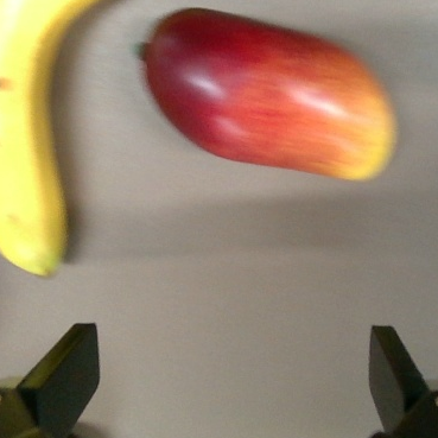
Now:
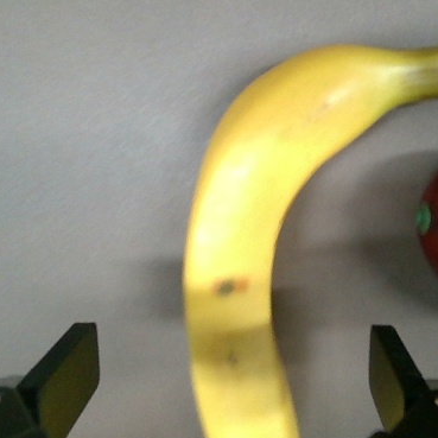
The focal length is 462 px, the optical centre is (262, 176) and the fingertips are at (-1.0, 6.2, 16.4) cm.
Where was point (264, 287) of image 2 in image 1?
[22, 90]
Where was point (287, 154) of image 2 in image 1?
out of view
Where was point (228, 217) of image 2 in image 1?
out of view
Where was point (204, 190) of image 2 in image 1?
out of view
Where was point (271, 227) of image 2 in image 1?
[31, 45]
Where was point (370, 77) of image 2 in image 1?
out of view
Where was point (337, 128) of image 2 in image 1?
out of view
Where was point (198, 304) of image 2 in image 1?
out of view
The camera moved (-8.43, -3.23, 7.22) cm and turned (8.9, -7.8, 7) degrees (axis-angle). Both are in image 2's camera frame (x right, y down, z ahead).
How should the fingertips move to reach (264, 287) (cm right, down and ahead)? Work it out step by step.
Same point in image 1: (22, 90)
Lens distortion: small
With the camera's turn undone = (22, 90) rotated by (-8.9, 7.8, -7) degrees = (95, 189)
Parallax in x = 95 - 264 = -169 px
Pixels from centre = 95 - 262 = -167 px
Depth = (focal length * move right - pixels from centre * move ahead) / parallax = (462 * (-8.43) - (-167) * 7.22) / (-169) = (-3894.66 - (-1205.74)) / (-169) = -2688.92 / (-169) = 15.9 cm
Right of the camera = (x - centre x) * depth / focal length = (264 - 262) * 15.9 / 462 = 0.1 cm
Down from the camera = (y - centre y) * depth / focal length = (287 - 176) * 15.9 / 462 = 3.8 cm
Offset = (right, down, depth) - fingertips = (0.1, 3.8, 15.9) - (-1.0, 6.2, 16.4) = (1.1, -2.4, -0.5) cm
Between the fingers? no
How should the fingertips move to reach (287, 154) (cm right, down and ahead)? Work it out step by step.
Same point in image 1: out of view, so can't triangulate
Depth ~ 15.2 cm
Right of the camera = (x - centre x) * depth / focal length = (287 - 262) * 15.2 / 462 = 0.8 cm
Down from the camera = (y - centre y) * depth / focal length = (154 - 176) * 15.2 / 462 = -0.7 cm
Offset = (right, down, depth) - fingertips = (0.8, -0.7, 15.2) - (-1.0, 6.2, 16.4) = (1.8, -6.9, -1.2) cm
Between the fingers? no
